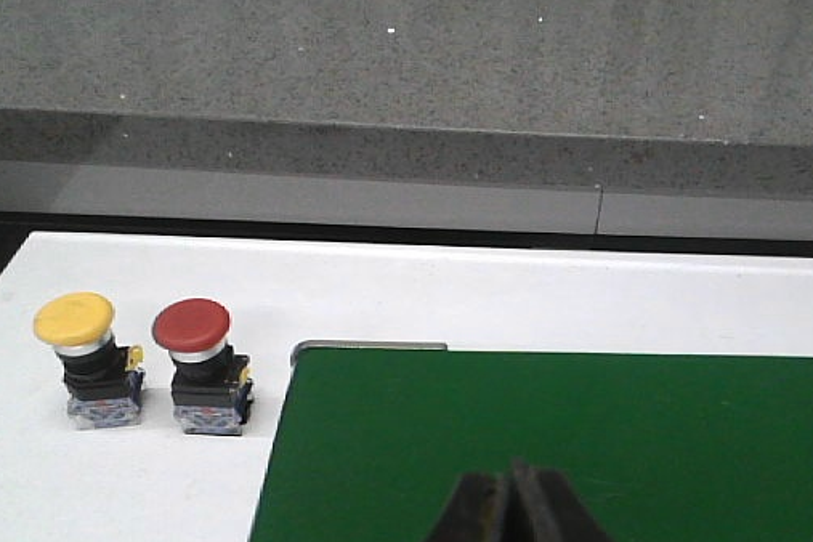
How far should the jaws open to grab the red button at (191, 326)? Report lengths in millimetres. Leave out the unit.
37
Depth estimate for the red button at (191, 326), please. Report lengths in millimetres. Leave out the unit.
406
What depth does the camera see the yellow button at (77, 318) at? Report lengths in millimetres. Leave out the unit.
407
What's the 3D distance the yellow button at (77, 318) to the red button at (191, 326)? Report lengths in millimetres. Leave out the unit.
59
